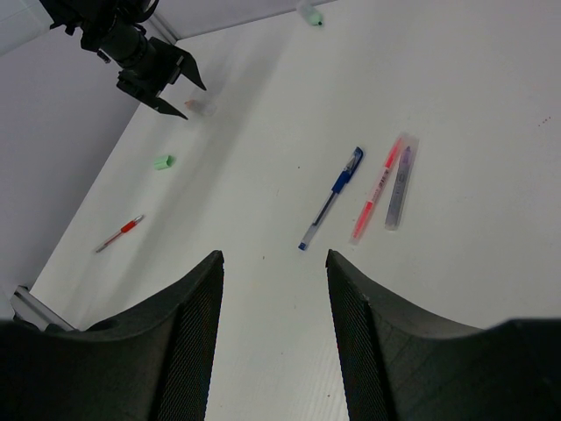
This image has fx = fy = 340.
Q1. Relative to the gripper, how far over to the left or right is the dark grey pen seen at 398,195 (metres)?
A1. 0.137 meters to the right, roughly.

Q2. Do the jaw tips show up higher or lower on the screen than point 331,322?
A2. In the picture, the jaw tips appear higher than point 331,322.

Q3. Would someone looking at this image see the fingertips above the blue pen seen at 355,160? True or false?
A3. False.

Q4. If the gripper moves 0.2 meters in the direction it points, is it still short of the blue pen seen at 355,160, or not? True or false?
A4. True.

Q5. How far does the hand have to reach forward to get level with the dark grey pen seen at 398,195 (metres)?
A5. 0.180 meters in the pointing direction.

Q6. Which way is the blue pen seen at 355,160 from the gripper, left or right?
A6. The blue pen seen at 355,160? right.

